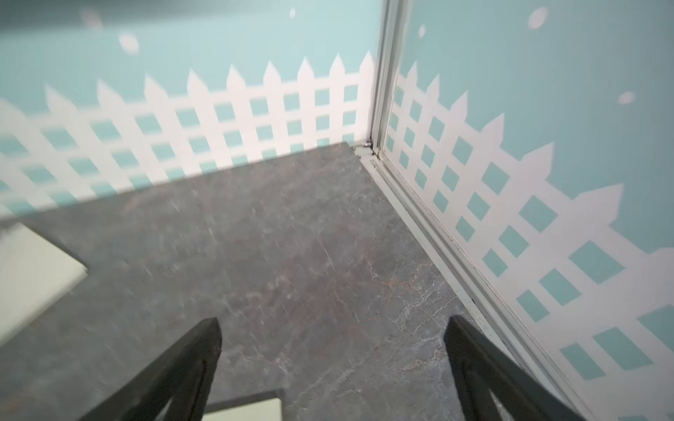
What's the depth of the surface at column 284, row 228 in this frame? No need to be exact. Say it as you would aloud. Answer: thirty-seven centimetres
Work out how far the surface at column 446, row 159 is from the camera's viewpoint. No need to be exact. Say it as you would aloud. Answer: thirty-seven centimetres
what depth is the surface at column 473, row 278 at
No need to be exact. Say it as you would aloud. Answer: thirty-four centimetres
Work out how far the surface at column 400, row 280 is from the camera's viewpoint. No need to be exact. Say it as you would aloud. Answer: thirty-one centimetres
Where along the depth axis is the surface at column 344, row 376, counting from the camera? No need to be exact. Say it as you would aloud. Answer: twenty-four centimetres
Now find how far the surface at column 476, row 48 is from the surface at column 473, row 278. No need to be exact. Say it as you would aloud. Answer: twenty-eight centimetres
How far into the scene is the surface at column 476, row 48, counting from the camera? No need to be exact. Say it as you would aloud. Answer: twenty-eight centimetres
From the camera, how far is the surface at column 119, row 265? No need to be exact. Say it as you would aloud. Answer: thirty-three centimetres
